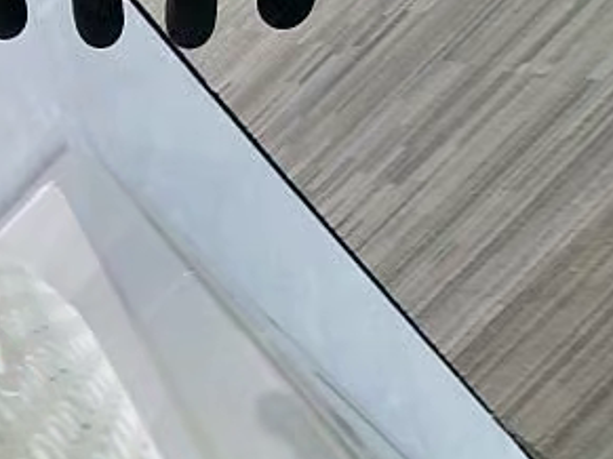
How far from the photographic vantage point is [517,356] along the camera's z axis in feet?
3.640

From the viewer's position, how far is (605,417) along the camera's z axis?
0.996 m

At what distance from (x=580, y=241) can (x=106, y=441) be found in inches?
42.32

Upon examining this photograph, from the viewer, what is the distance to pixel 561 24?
159.4 centimetres

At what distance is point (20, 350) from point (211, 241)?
32.9 cm

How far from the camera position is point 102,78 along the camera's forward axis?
0.481m

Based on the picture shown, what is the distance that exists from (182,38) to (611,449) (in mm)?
942

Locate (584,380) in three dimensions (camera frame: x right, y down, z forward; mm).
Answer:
(360, 201, 1042)

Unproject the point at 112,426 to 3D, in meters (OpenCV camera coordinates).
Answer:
(-0.074, 0.077, 0.251)

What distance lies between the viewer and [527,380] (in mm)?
1078

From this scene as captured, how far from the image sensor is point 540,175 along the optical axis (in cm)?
133.3

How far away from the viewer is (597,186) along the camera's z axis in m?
1.254

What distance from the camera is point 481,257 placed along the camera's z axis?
126.9 cm

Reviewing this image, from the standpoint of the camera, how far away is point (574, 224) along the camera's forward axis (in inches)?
48.16

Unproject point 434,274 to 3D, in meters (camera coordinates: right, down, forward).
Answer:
(0.219, 0.078, 1.300)

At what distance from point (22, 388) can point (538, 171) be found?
123.6 centimetres
